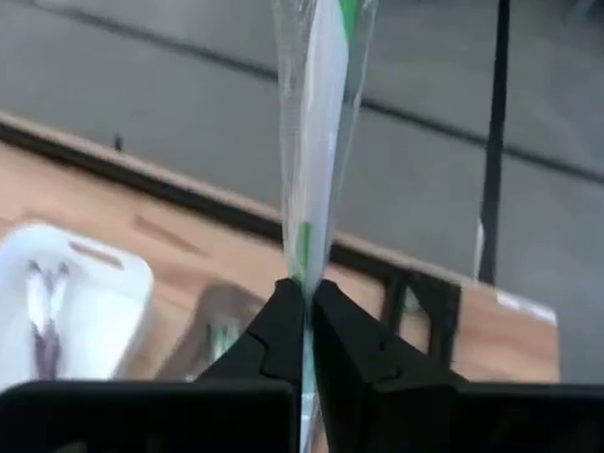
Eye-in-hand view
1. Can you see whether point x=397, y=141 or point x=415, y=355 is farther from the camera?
Point x=397, y=141.
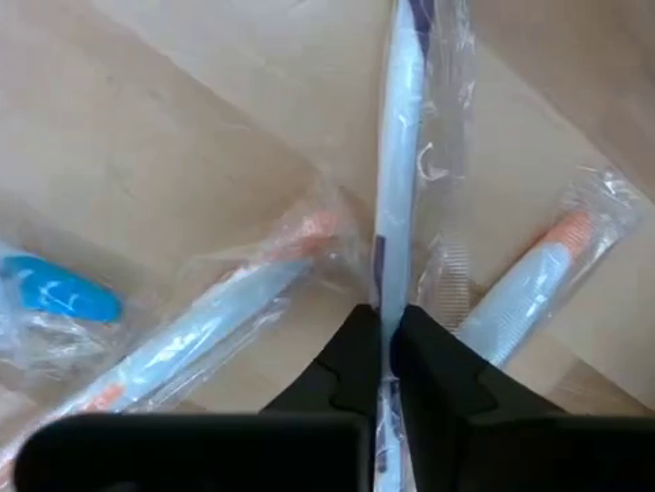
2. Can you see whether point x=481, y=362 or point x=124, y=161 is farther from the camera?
Point x=124, y=161.
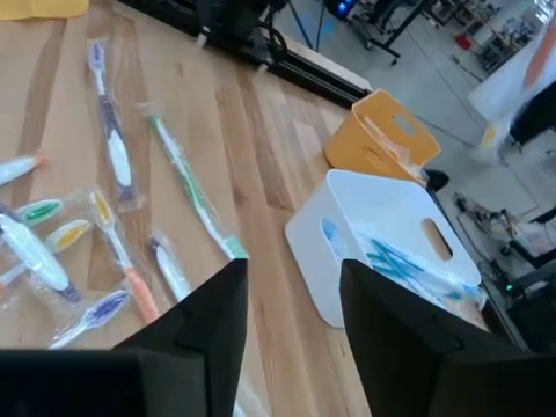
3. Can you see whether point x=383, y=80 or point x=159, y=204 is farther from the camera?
Point x=383, y=80.
